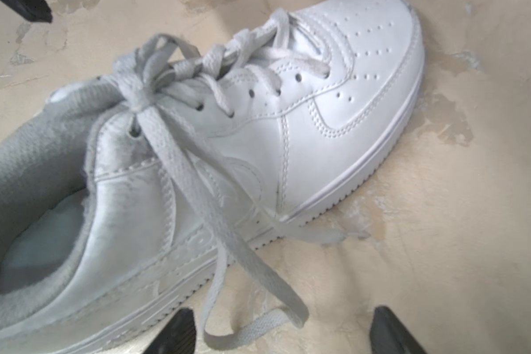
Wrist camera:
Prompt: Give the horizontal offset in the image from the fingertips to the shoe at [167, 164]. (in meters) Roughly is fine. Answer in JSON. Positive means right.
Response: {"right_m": -0.04}

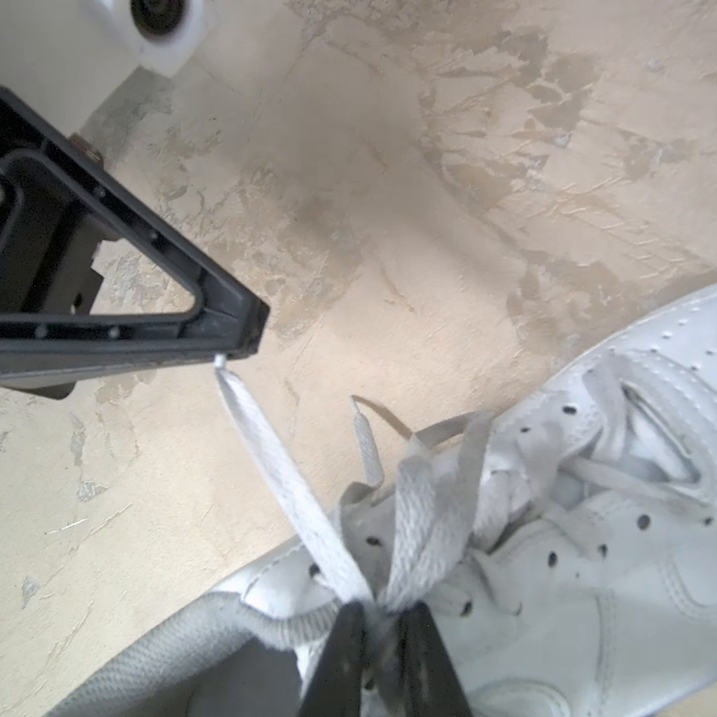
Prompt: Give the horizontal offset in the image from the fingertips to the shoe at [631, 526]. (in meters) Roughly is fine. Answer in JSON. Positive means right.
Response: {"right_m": 0.06}

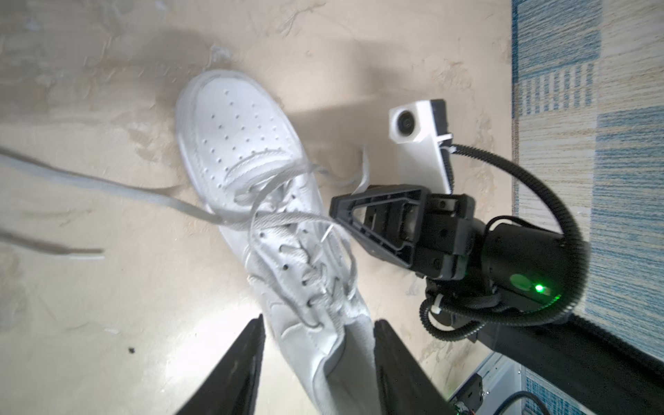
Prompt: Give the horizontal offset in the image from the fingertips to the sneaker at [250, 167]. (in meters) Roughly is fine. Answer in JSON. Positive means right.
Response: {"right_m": -0.05}

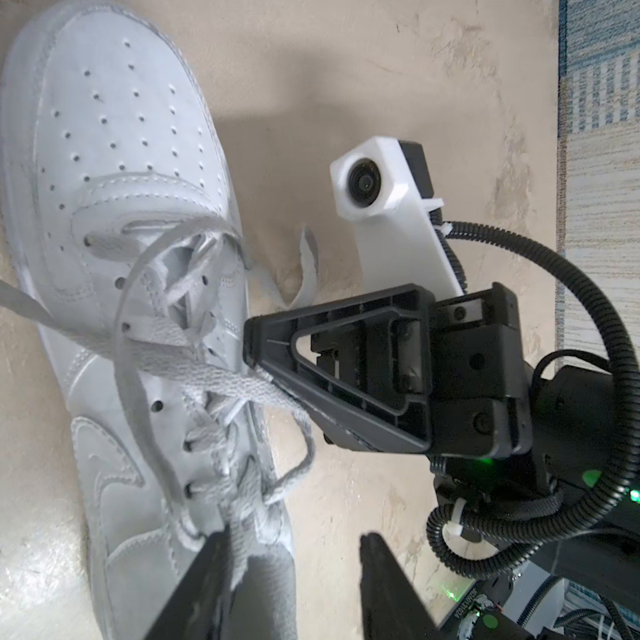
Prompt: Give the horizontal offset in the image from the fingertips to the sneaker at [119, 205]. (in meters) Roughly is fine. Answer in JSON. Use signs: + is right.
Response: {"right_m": -0.05}

